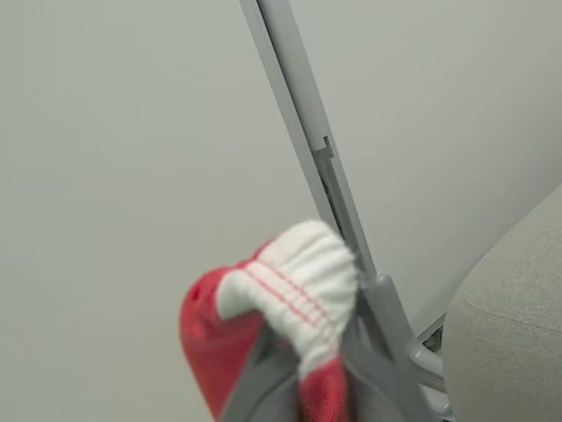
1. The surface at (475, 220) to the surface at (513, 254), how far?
I'd say 0.457 metres.
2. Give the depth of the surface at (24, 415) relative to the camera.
I'd estimate 0.557 metres.
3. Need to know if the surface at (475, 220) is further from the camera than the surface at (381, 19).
yes
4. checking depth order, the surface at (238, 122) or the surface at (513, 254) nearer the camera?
The surface at (513, 254) is nearer the lens.
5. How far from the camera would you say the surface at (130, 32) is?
The camera is 0.610 metres from the surface at (130, 32).
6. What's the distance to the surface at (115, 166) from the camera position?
The surface at (115, 166) sits about 0.605 metres away.
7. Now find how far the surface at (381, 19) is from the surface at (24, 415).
~0.731 metres
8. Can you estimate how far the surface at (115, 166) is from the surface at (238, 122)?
approx 0.173 metres
